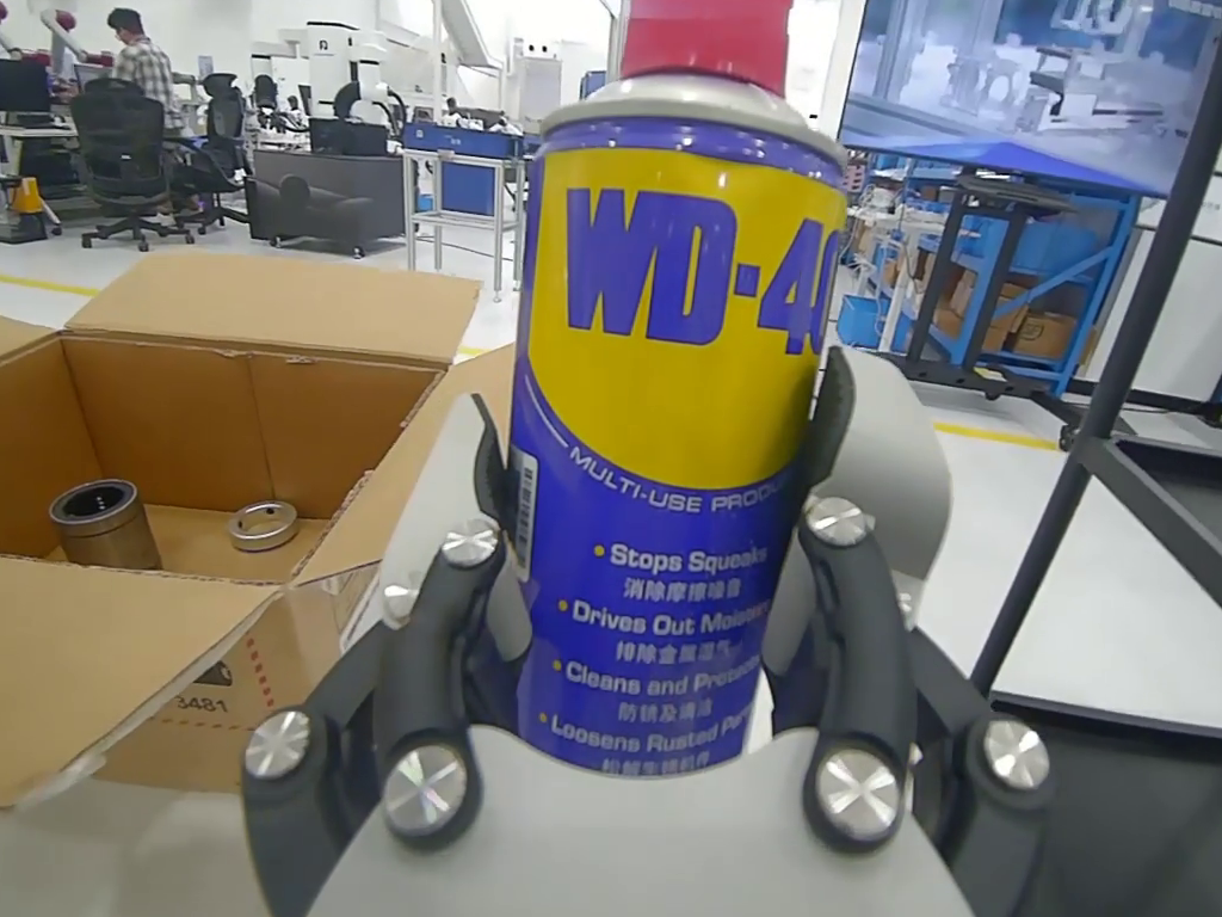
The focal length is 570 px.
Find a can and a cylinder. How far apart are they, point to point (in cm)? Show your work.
Can: pixel (674, 369), depth ≈ 8.6 cm
Cylinder: pixel (104, 521), depth ≈ 35.1 cm
Difference across the image ≈ 37.9 cm
Depth difference = 35.1 − 8.6 = 26.5 cm
Straight-line distance = √(difference across the image² + depth difference²) = √(37.9² + 26.5²) = 46.2 cm
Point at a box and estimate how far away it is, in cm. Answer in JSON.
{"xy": [65, 654], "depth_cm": 17.6}
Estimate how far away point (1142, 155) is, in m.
2.49
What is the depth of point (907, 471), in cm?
8.7
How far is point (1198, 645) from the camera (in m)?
1.38
